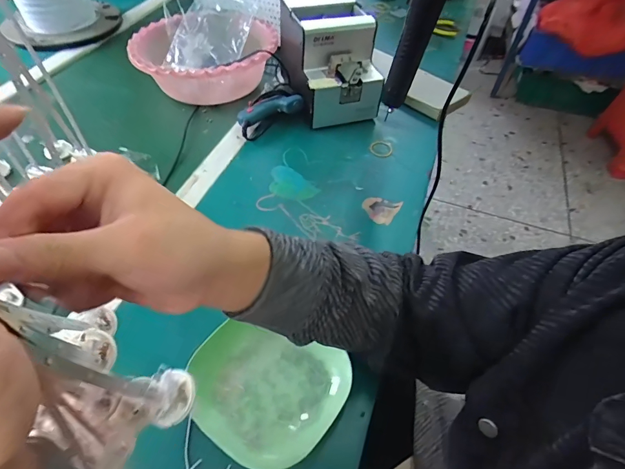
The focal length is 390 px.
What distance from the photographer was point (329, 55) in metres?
0.621

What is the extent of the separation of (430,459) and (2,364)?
0.490 metres

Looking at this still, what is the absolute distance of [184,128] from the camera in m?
0.680

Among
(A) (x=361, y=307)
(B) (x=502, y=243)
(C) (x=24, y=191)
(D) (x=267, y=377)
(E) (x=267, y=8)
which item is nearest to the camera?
(C) (x=24, y=191)

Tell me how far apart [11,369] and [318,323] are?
204 millimetres

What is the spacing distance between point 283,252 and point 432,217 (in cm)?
143.7

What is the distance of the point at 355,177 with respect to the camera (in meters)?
0.594

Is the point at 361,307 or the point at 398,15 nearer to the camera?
the point at 361,307

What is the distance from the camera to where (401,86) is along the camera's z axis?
530 mm

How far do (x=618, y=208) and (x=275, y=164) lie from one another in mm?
1735

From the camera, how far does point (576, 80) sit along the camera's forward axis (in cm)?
203.5

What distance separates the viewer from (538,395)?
254 mm

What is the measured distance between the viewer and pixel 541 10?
189.9 centimetres

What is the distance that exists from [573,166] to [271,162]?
183.6 centimetres

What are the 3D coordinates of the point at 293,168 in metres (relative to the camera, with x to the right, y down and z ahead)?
(-0.030, -0.102, 0.600)

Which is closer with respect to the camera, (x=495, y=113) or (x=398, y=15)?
(x=398, y=15)

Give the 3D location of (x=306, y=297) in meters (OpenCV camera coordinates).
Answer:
(-0.004, 0.046, 0.281)

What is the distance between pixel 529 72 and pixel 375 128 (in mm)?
1905

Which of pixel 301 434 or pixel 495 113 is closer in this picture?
pixel 301 434

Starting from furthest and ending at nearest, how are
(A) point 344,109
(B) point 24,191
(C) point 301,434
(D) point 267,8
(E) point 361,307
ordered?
(D) point 267,8, (A) point 344,109, (C) point 301,434, (E) point 361,307, (B) point 24,191

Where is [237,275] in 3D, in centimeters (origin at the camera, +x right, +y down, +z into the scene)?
(-4.5, 2.4, 22.9)

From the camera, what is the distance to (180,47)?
0.745 meters

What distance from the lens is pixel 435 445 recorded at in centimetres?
49.0
